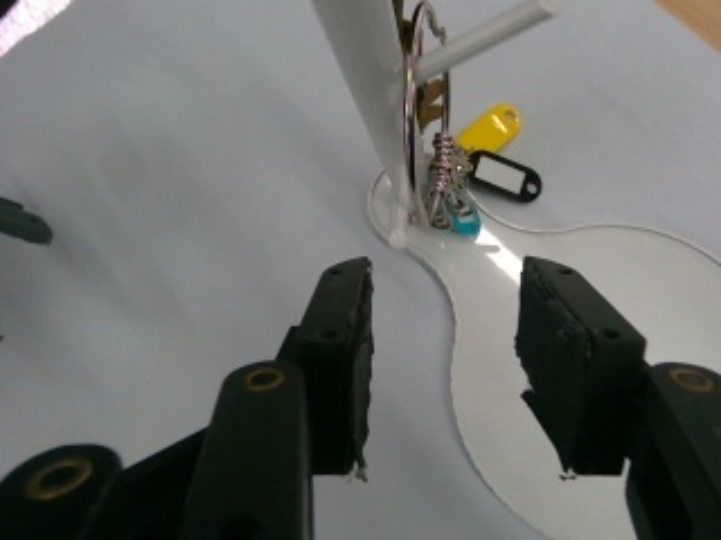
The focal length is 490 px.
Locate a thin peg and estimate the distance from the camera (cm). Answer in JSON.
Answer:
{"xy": [485, 37], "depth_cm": 13.9}

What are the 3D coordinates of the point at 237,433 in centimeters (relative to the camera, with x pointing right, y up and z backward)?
(-1.5, -2.0, -6.2)

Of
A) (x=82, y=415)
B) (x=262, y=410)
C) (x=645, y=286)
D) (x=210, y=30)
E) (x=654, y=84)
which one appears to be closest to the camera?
(x=262, y=410)

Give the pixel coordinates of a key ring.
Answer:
[413, 102]

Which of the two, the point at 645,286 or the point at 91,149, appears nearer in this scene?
the point at 645,286

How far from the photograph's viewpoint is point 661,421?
6.3 centimetres

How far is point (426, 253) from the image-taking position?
0.910 feet

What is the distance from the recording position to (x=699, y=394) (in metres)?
0.063

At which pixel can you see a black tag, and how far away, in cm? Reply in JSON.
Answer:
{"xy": [505, 176], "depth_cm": 27.8}

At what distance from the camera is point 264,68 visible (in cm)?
34.2

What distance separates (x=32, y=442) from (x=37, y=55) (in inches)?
11.00

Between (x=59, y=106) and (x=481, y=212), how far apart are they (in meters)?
0.314

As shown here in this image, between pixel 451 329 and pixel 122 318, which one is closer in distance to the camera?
pixel 451 329

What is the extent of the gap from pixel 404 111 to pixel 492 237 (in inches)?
4.92

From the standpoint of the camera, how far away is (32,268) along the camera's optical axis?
0.353 m

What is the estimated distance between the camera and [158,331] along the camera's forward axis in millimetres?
321

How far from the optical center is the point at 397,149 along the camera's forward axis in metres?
0.197

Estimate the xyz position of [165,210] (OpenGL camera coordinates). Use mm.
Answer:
(-128, 40, -337)

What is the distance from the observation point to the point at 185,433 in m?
0.305

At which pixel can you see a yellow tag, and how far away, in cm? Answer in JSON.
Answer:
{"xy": [487, 127], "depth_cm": 28.4}

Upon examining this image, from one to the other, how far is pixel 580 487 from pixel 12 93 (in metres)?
0.464
